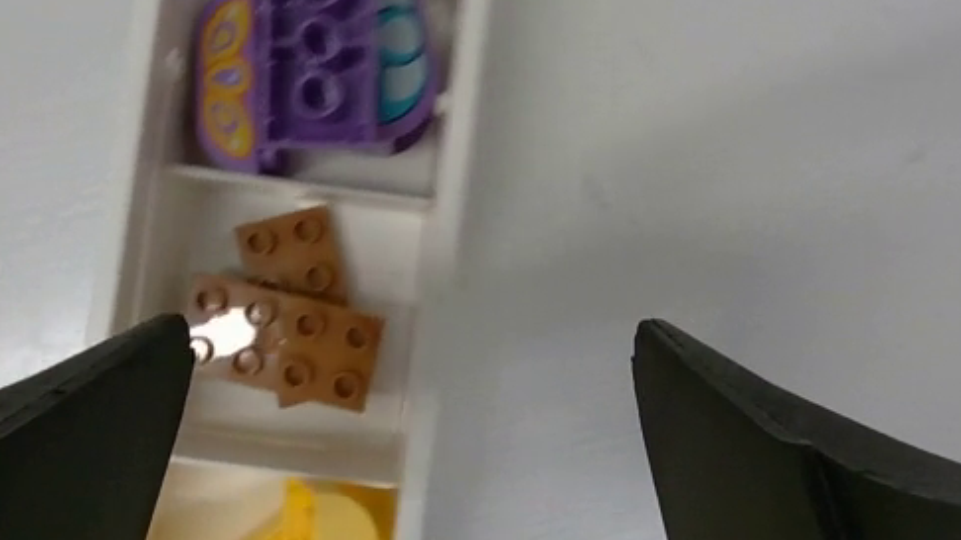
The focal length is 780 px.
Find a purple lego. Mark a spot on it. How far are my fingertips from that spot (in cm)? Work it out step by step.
Where the fingertips would meet: pixel (408, 337), depth ≈ 14.9 cm
Purple lego: pixel (317, 95), depth ≈ 22.2 cm
Forward = object depth − fingertip depth = 22.2 − 14.9 = 7.3 cm
Right of the fingertips ≈ -2.9 cm
Down from the fingertips ≈ -6.0 cm
Total distance = √(forward² + right² + down²) = √(7.3² + (-2.9)² + (-6.0)²) = 9.9 cm
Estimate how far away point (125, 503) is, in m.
0.121
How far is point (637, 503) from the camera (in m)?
0.273
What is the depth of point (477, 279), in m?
0.276
